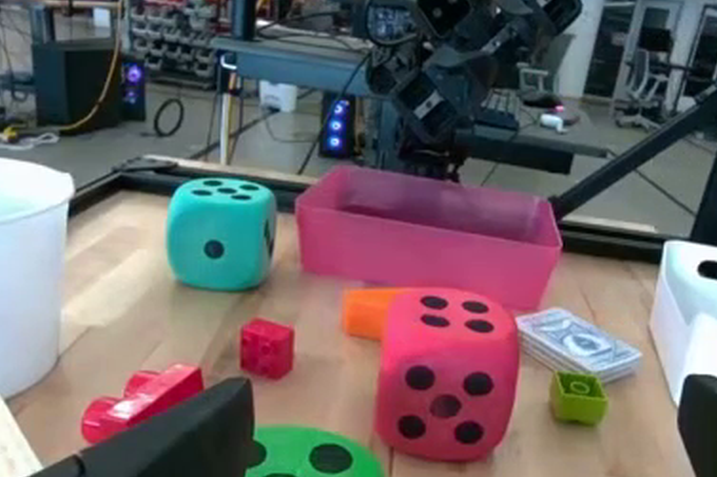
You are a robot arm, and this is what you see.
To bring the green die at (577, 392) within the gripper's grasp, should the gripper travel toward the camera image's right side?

Yes

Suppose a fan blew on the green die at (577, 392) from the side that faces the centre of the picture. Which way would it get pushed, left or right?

Right

